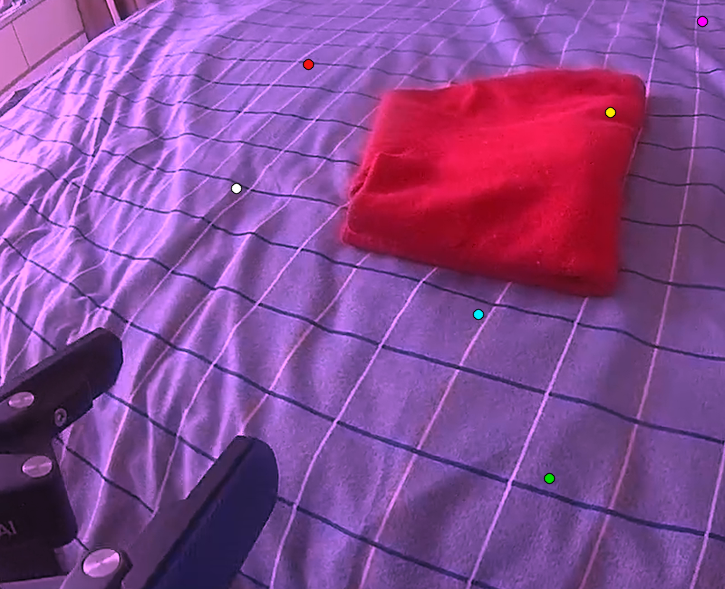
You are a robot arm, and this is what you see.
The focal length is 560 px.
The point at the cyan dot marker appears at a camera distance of 31.7 cm.
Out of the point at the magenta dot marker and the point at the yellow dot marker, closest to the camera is the point at the yellow dot marker.
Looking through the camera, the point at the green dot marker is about 24.3 cm away.
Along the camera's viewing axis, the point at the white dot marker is 46.6 cm out.
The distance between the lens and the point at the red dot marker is 60.7 cm.
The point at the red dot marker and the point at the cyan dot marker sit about 42.2 cm from each other.
